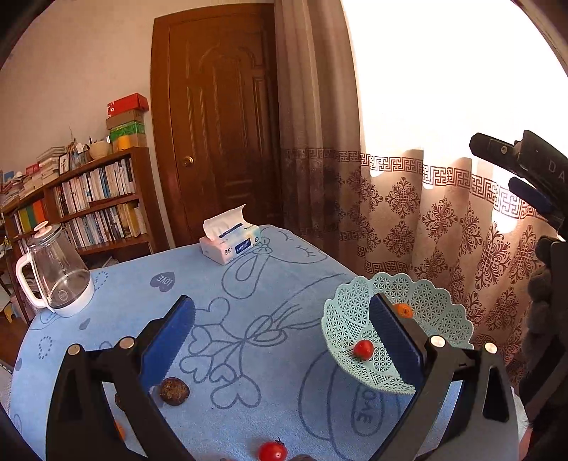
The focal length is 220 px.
1. If a divider is placed between the brown wrinkled fruit at [174, 391] and the red cherry tomato at [363, 349], on which side of it in the image does the red cherry tomato at [363, 349] end up, left or right?
right
2. Suppose the image were accidentally flipped horizontally. Would the red cherry tomato at [363, 349] then show up to the right or left of the brown wrinkled fruit at [174, 391]?
left
